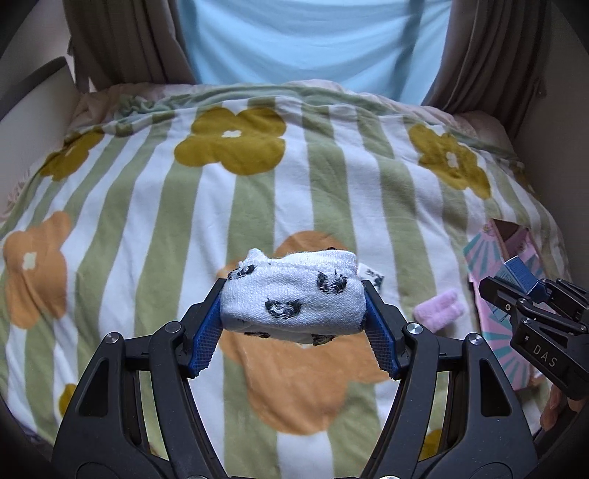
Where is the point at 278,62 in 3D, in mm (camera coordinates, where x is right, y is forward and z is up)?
(-66, 766, 681)

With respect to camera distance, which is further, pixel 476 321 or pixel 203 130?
pixel 203 130

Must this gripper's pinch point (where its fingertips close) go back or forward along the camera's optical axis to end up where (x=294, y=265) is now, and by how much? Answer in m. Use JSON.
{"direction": "back", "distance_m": 0.033}

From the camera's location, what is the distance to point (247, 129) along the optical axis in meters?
0.498

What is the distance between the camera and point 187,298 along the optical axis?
0.282 m

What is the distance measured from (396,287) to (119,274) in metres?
0.448

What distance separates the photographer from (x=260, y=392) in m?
0.223

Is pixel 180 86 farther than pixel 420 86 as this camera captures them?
No

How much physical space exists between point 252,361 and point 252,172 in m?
0.316

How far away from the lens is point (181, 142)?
453 millimetres

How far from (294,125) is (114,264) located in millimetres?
488

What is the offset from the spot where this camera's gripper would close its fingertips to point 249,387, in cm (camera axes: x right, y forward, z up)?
(-5.5, 9.6, -16.6)

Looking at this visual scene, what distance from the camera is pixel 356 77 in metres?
0.818

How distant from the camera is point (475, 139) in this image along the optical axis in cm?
59.6

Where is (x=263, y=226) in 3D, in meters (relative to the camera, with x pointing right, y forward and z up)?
(-0.050, 0.362, 0.000)

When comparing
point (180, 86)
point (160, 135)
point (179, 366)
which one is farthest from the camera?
point (180, 86)

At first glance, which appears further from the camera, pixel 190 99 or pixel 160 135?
pixel 190 99

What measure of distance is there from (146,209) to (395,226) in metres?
0.455

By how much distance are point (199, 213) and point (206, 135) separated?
22.5 centimetres

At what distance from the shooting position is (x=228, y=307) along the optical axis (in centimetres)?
9.0

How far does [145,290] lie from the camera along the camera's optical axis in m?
0.271

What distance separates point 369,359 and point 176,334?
11.06 inches

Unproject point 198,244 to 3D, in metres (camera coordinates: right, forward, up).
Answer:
(-0.149, 0.331, -0.027)

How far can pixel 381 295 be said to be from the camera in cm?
32.4

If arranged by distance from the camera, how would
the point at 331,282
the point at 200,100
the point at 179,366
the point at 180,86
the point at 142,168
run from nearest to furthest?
the point at 179,366
the point at 331,282
the point at 142,168
the point at 200,100
the point at 180,86

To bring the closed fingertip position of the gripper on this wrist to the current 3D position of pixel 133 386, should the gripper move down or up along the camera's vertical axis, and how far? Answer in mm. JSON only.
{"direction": "down", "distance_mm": 23}

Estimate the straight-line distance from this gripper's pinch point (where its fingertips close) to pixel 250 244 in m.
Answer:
0.225
